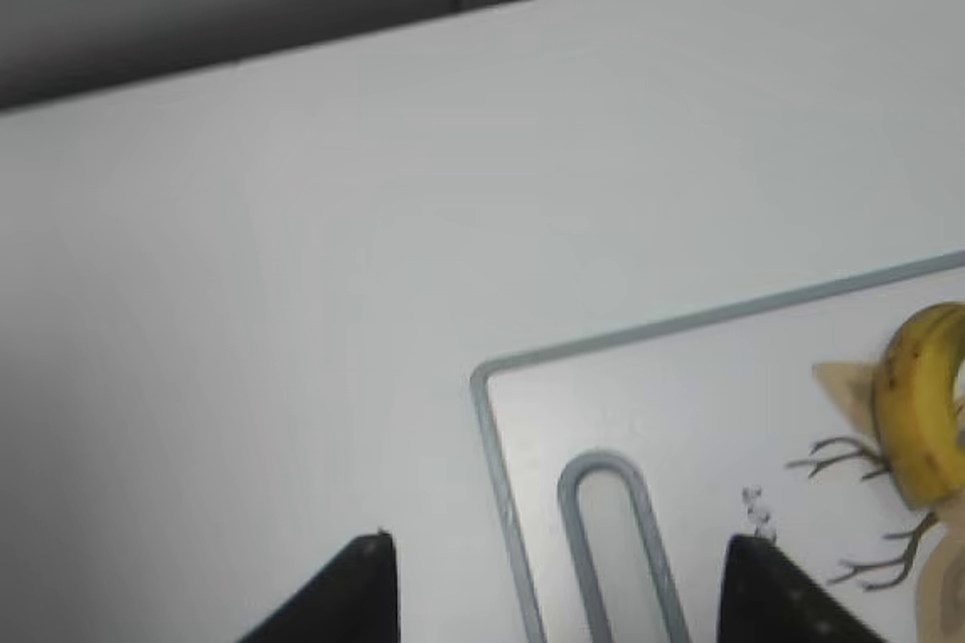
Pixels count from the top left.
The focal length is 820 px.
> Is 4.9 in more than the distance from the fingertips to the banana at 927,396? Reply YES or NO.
NO
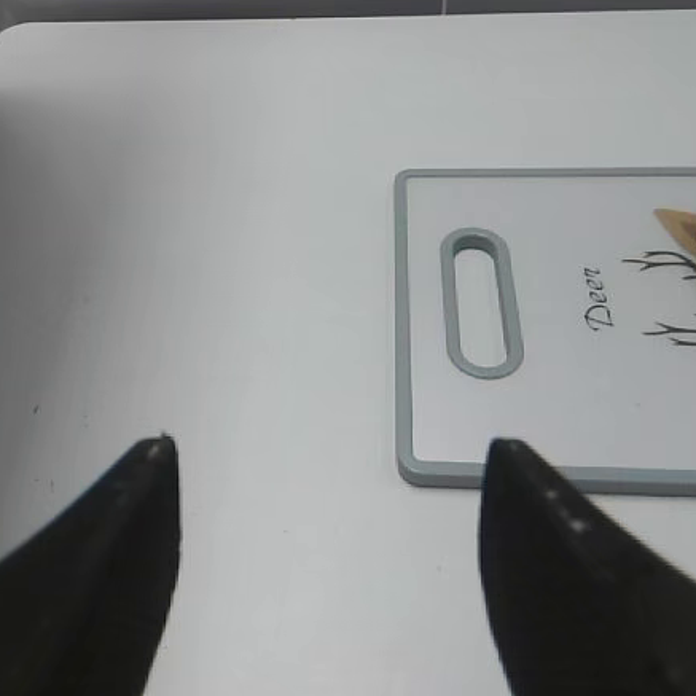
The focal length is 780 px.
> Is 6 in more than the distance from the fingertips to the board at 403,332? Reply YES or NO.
NO
